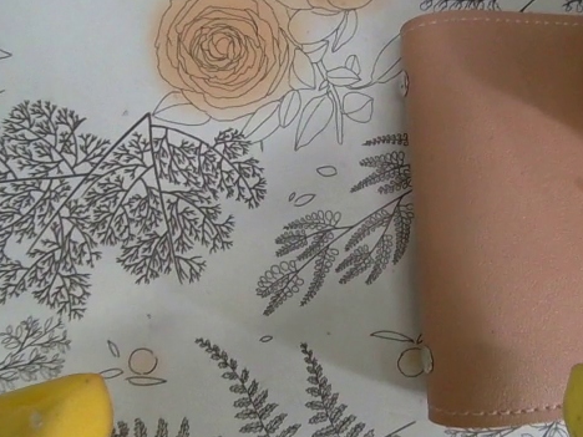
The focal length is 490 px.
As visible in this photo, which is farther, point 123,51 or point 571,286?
point 123,51

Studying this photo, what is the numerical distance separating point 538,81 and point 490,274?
0.169 feet

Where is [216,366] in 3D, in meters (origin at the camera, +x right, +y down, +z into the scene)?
(-0.020, 0.040, 0.134)

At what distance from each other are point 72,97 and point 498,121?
0.116 metres

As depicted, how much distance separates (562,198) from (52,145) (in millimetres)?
138

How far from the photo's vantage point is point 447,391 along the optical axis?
12.0cm

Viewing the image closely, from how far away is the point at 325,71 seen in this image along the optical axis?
138mm

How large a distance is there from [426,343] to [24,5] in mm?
145

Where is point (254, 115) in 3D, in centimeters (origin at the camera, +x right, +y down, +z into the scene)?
(-1.0, -2.9, 13.8)

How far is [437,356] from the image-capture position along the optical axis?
121mm

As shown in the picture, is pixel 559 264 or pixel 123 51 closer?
pixel 559 264

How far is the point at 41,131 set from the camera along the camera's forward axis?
139 millimetres

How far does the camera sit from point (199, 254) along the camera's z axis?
0.445 ft

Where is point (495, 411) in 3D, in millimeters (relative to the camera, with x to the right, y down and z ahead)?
(51, 48, 117)

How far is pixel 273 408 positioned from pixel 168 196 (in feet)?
0.213

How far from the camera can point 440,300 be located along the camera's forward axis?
0.398 feet

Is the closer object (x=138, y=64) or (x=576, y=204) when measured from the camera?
(x=576, y=204)

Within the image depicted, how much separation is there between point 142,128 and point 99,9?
0.122 ft

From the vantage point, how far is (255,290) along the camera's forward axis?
0.135m

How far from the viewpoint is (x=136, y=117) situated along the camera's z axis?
13.9 cm

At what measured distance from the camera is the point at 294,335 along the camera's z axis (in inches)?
5.26
